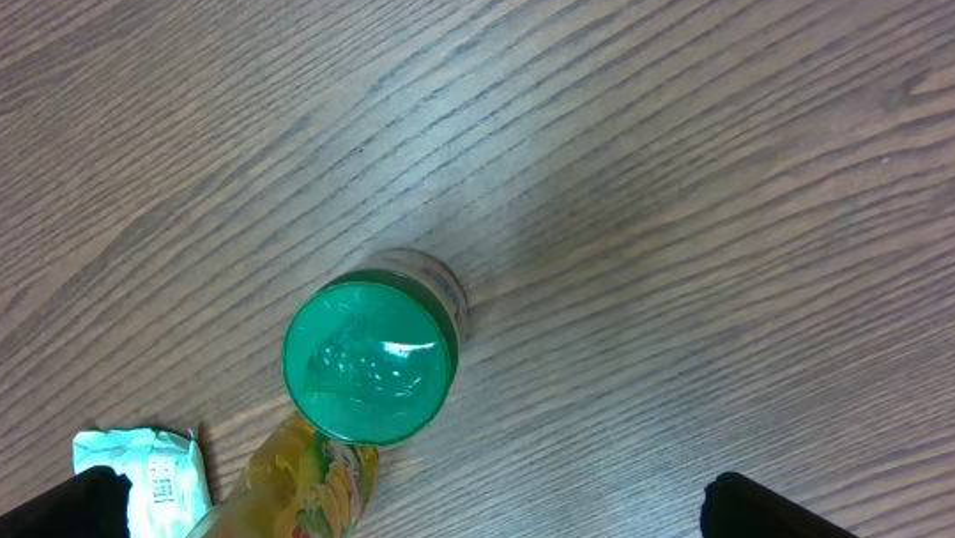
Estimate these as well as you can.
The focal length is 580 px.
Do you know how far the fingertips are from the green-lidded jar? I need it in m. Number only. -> 0.119
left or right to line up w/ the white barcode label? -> left
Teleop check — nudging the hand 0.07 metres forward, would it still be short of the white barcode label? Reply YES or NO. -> YES
